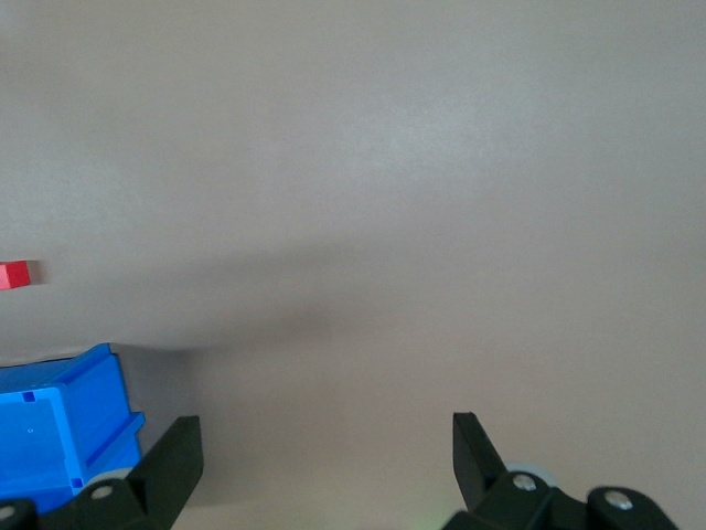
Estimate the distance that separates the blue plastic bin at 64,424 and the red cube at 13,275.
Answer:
241 millimeters
